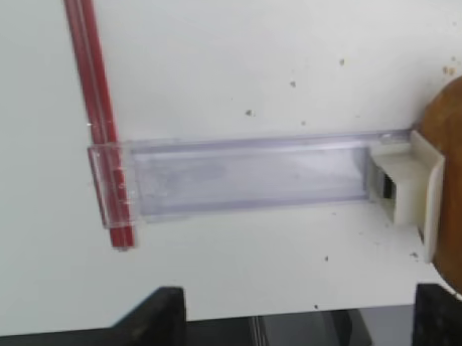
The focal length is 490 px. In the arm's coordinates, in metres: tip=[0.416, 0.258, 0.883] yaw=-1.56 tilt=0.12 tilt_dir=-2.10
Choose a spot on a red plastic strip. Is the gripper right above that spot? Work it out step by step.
Red plastic strip: pixel (102, 114)
Where the gripper would land: (269, 161)
Error right in the picture ≈ -0.071 m
Error up in the picture ≈ 0.024 m
Picture right, in the arm's axes = (cos(yaw), sin(yaw)) = (cos(-1.56), sin(-1.56)) = (0.011, -1.000)
Picture up, in the arm's axes = (-sin(yaw), cos(yaw)) = (1.000, 0.011)
Move = error right × picture right + error up × picture up = -0.071 × (0.011, -1.000) + 0.024 × (1.000, 0.011) = (0.023, 0.071) m
New position = tip + move = (0.416, 0.258) + (0.023, 0.071) = (0.439, 0.329) m
Distance to move = √(0.023² + 0.071²) = 0.075 m
Lined up (within 0.02 m)? 0.075 ≥ 0.02, so no
